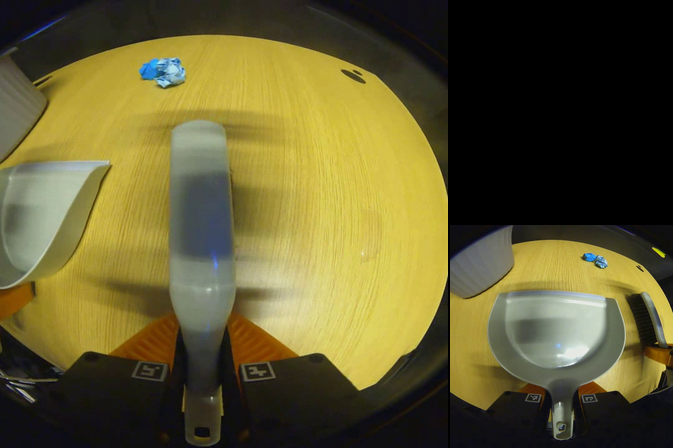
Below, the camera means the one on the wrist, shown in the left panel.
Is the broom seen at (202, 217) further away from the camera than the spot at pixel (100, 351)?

No

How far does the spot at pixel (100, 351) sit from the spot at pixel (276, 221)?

Around 21.6 cm

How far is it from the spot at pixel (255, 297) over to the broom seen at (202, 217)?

Around 8.3 cm

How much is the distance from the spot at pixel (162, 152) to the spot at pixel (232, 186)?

Around 7.4 cm

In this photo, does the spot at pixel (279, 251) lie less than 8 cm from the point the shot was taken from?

No

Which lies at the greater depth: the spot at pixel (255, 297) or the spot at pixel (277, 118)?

The spot at pixel (277, 118)

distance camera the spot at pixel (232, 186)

Around 15.6 cm

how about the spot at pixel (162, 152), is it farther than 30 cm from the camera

No

